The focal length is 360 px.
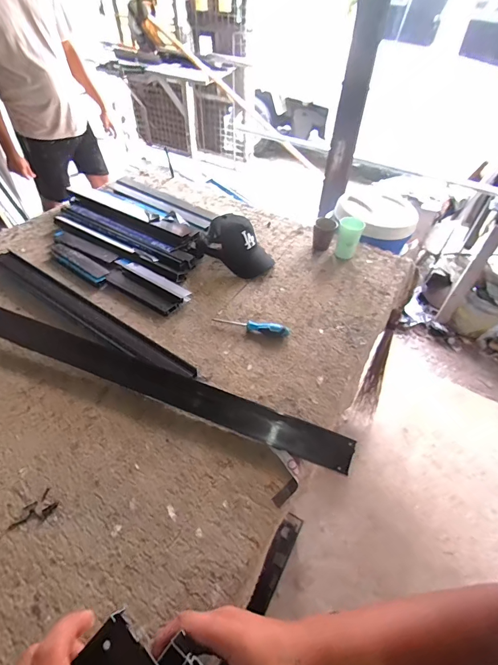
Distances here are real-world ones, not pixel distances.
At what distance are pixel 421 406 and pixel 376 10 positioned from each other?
1534 millimetres

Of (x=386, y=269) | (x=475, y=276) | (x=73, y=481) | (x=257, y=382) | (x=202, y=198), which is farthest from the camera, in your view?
(x=475, y=276)

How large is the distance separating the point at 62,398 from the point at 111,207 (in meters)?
0.761

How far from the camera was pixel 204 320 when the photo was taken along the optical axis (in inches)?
38.42

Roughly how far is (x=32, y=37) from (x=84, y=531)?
1.905m

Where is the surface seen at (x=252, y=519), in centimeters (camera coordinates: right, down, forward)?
(0.7, 33.1, 64.0)

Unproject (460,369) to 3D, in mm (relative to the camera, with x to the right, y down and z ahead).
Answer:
(1259, 219, 2152)

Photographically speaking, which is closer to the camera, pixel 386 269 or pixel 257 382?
pixel 257 382

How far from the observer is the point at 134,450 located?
2.344 feet

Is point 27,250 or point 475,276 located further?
point 475,276

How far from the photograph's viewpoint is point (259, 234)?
4.193ft

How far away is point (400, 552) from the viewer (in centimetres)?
131.2

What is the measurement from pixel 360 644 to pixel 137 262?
3.295ft

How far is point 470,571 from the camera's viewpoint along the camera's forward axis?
1.277 m

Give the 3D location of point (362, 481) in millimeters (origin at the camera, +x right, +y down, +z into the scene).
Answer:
(458, 600, 1458)

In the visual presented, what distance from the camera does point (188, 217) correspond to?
1253 mm

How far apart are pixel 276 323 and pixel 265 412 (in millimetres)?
289

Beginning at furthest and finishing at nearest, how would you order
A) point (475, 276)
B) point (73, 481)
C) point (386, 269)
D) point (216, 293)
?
point (475, 276) > point (386, 269) > point (216, 293) > point (73, 481)

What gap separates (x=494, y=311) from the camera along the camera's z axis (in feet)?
7.317

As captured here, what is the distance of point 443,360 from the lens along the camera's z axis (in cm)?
215.5

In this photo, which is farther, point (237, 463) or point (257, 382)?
point (257, 382)

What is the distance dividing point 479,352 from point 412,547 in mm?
1450

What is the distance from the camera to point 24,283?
1021mm
